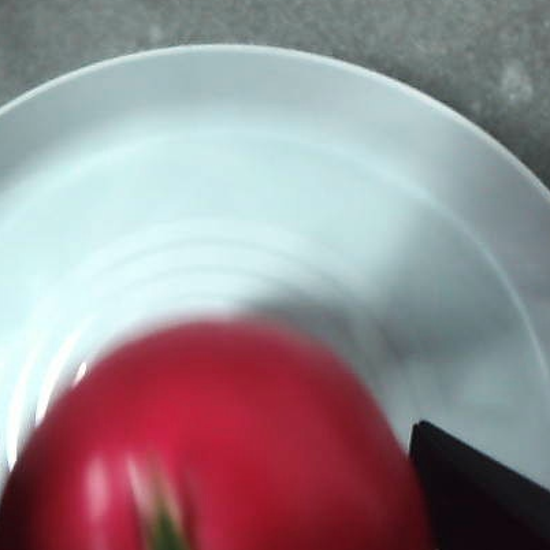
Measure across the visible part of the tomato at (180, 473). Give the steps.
Actual span ~ 6.4 cm
Endpoints: (12, 473), (413, 473)
Span in pixels = 413 - 12 = 401 px
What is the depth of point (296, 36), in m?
0.154
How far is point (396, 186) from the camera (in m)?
0.143
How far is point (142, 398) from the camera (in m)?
0.091
